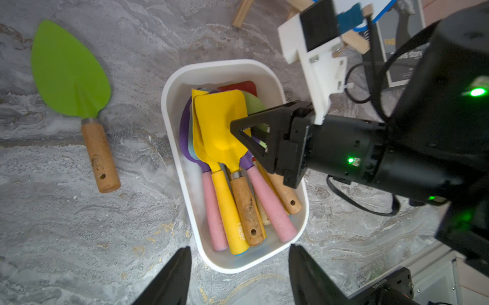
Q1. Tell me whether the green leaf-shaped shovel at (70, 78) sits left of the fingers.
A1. Yes

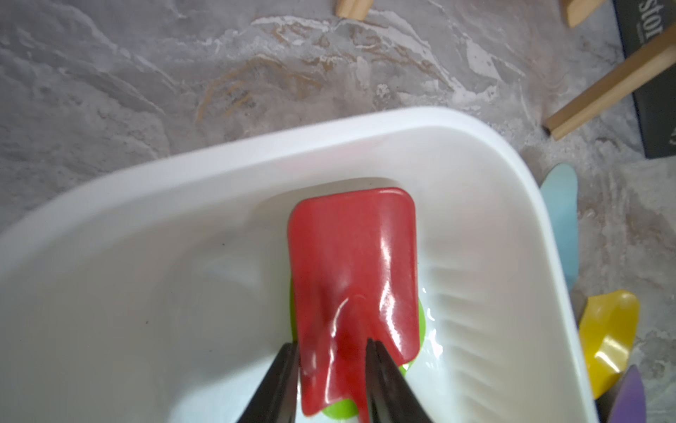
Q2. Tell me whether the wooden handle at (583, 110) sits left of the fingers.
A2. No

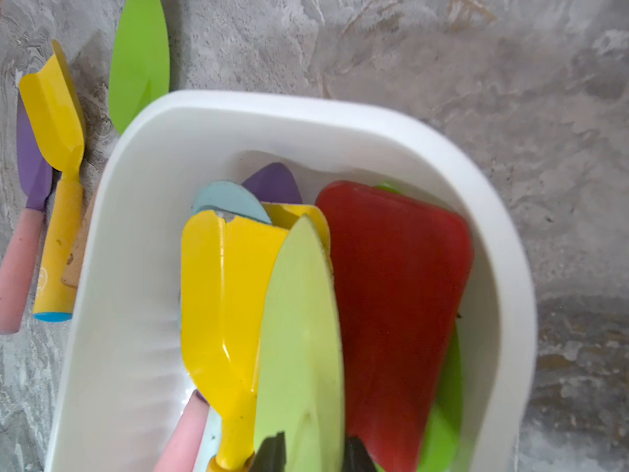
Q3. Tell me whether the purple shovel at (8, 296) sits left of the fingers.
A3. Yes

